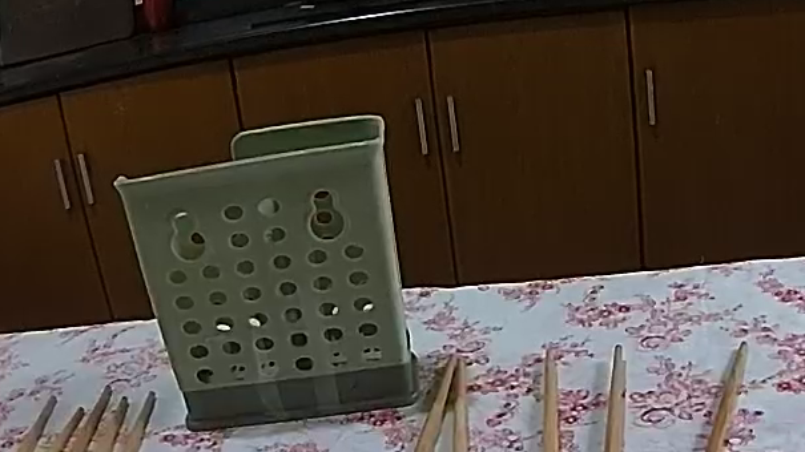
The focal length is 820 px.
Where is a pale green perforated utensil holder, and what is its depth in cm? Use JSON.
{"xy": [280, 279], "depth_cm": 38.6}
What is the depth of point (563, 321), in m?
0.490
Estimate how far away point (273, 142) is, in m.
0.414
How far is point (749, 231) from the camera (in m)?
1.592
